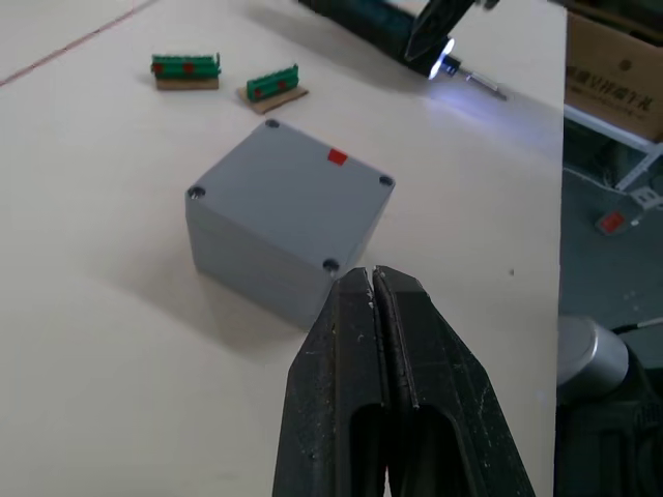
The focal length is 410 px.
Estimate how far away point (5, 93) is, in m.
0.260
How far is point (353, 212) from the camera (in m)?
0.186
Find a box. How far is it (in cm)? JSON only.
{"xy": [284, 214], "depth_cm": 17.5}
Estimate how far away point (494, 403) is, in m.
0.062
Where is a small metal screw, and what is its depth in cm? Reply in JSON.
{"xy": [194, 192], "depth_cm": 17.5}
